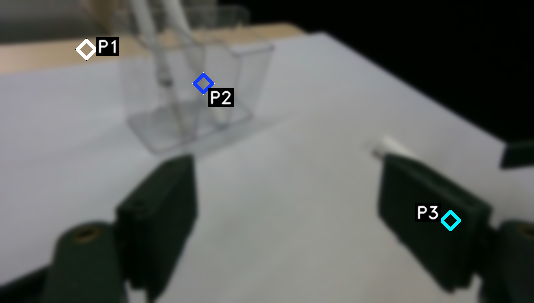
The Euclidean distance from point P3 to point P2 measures 20.0 cm.
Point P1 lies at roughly 36.9 cm from the camera.
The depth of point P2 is 22.7 cm.
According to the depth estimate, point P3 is 6.9 cm from the camera.
